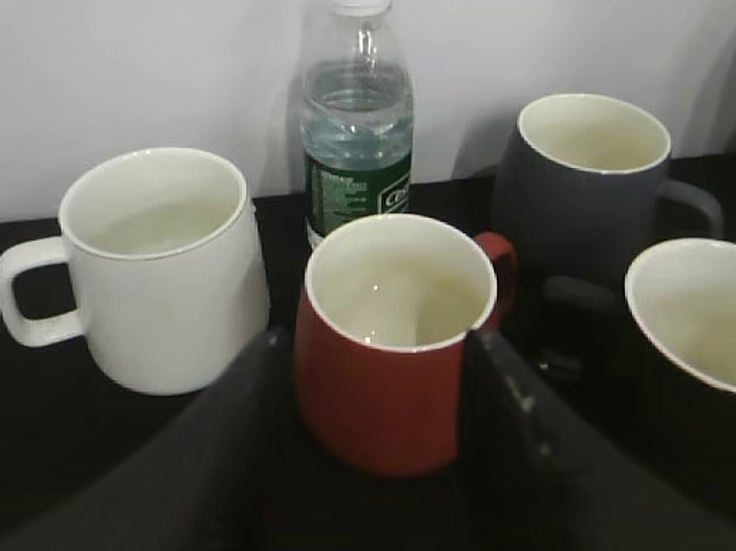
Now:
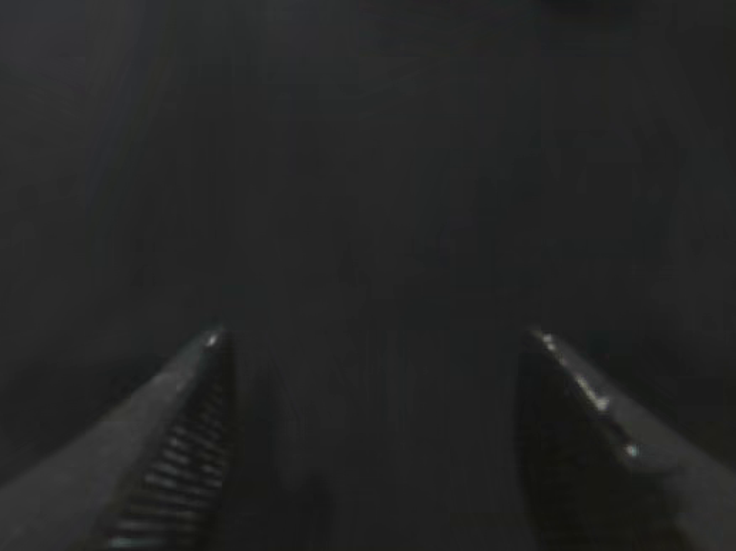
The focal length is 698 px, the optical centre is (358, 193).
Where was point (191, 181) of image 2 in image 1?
out of view
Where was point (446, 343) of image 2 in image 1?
out of view
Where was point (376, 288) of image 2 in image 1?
out of view
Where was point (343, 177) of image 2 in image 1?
out of view
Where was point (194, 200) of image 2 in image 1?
out of view
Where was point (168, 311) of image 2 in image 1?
out of view
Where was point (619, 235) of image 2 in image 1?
out of view
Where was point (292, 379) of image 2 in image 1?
out of view
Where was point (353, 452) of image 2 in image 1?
out of view
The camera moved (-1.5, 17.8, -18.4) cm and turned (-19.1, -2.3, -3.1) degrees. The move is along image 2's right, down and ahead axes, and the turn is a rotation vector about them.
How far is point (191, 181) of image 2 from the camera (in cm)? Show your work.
Match in image 1: out of view, so can't triangulate
Depth by eye: about 38.8 cm
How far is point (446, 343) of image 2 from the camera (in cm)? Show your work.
Match in image 1: out of view, so can't triangulate
Depth by eye: about 33.6 cm
